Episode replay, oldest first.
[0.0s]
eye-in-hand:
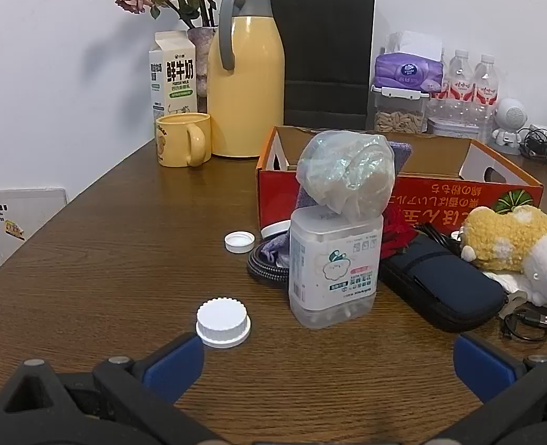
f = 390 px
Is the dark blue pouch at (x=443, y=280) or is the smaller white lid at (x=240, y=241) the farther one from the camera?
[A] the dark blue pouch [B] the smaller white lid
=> [B] the smaller white lid
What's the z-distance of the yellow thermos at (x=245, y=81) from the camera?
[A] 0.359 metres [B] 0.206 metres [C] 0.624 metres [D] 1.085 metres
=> [C] 0.624 metres
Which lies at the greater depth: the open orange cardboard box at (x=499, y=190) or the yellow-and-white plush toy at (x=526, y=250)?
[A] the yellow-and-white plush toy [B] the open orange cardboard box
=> [B] the open orange cardboard box
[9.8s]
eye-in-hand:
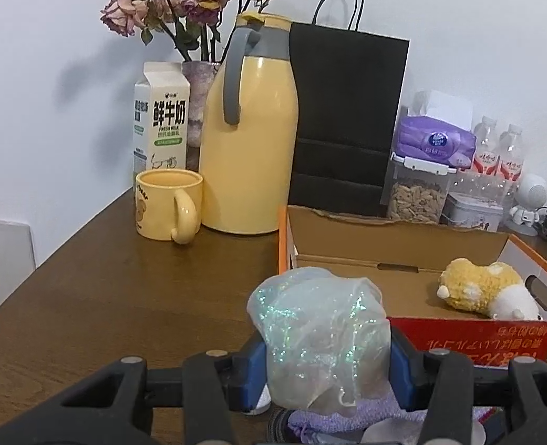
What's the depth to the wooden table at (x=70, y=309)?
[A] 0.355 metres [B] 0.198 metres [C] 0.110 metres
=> [A] 0.355 metres
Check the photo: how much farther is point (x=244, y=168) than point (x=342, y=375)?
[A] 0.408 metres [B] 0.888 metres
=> [A] 0.408 metres
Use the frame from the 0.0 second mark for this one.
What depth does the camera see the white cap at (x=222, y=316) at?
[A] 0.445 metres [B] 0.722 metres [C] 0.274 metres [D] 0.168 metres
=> [C] 0.274 metres
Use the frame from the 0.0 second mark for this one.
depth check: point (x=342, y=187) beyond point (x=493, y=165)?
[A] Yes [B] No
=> [B] No
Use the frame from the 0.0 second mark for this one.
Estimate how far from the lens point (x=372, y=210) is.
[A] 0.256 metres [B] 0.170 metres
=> [A] 0.256 metres
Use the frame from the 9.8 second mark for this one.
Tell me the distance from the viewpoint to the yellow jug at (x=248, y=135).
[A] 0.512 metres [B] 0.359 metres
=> [A] 0.512 metres
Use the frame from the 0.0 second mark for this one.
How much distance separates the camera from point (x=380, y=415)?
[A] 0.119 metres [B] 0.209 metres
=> [B] 0.209 metres
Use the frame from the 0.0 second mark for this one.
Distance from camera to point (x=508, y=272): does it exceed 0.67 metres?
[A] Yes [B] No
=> [B] No
